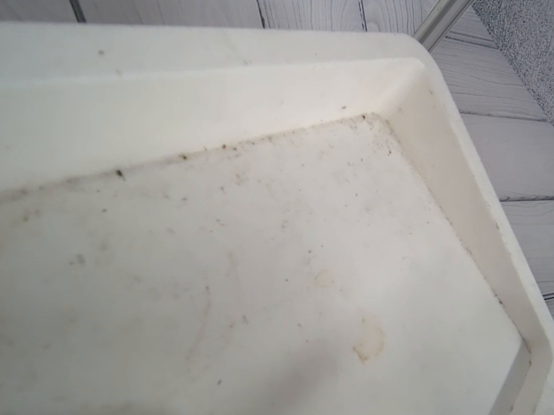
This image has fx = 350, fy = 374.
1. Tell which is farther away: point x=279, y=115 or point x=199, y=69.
Point x=279, y=115 is the more distant one.
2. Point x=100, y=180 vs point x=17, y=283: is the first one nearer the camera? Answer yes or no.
No.
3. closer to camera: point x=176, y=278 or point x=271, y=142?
The nearer one is point x=176, y=278.
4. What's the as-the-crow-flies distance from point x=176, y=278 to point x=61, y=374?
Best guess: 3.6 centimetres.
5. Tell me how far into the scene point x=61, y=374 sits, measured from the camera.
Looks like 9.0 centimetres.
